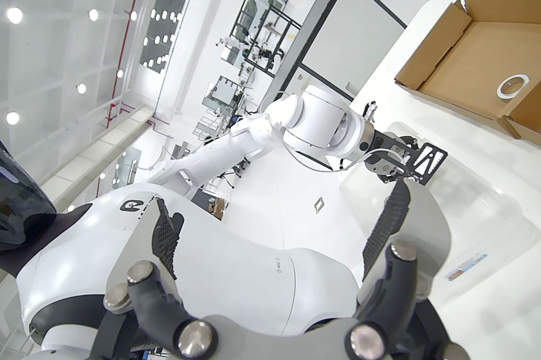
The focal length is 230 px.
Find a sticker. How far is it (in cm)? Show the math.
Position in the image: (470, 263)
Edges: (447, 279), (484, 253)
Size in pixels = √((484 - 447)² + (279 - 253)²) = 45 px
Physical size ≈ 6.8 cm
Distance from the camera = focal length · physical size / size in pixels = 230 · 6.8 / 45 = 34.8 cm
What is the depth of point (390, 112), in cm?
64.1
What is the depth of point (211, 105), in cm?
467.1
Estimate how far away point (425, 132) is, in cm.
50.3
